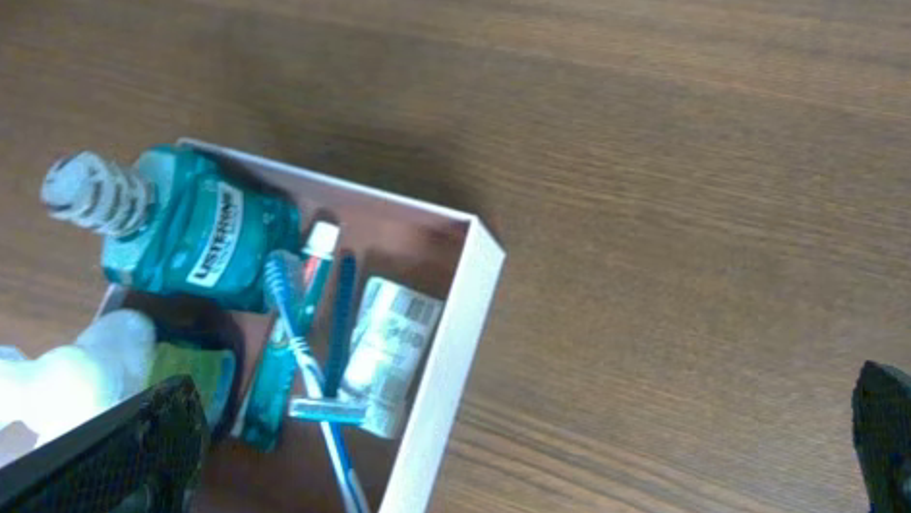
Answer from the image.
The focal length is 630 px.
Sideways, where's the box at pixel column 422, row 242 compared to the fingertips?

Maybe 58 millimetres to the left.

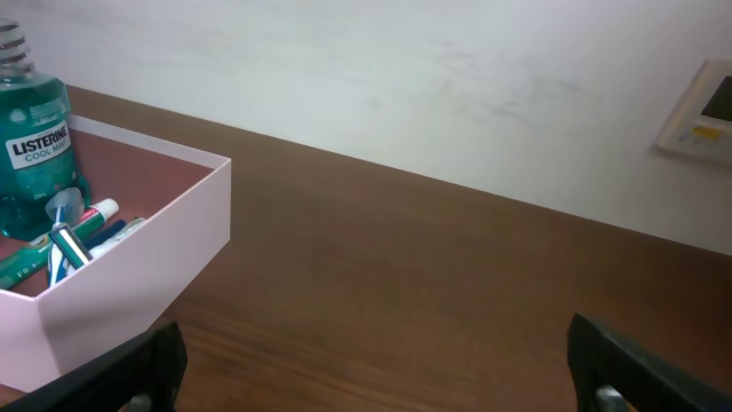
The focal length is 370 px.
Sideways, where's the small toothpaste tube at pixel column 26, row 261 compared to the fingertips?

Maybe 267 millimetres to the left.

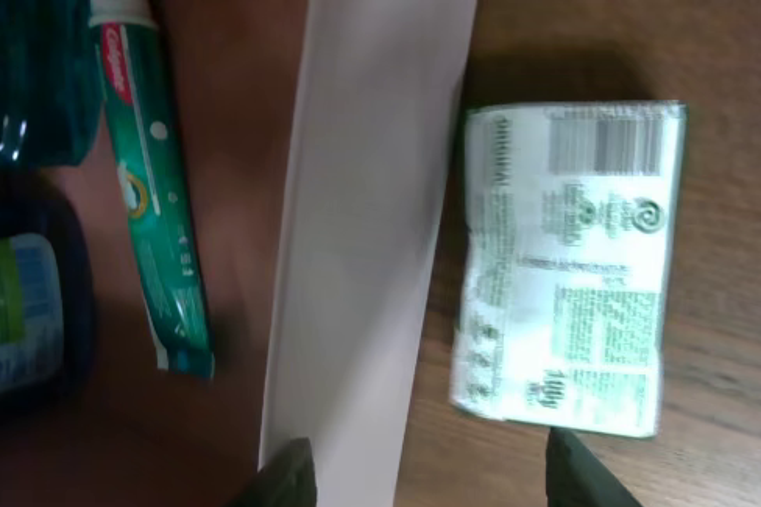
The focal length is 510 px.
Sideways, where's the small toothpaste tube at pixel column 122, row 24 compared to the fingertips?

Maybe 97 millimetres to the left.

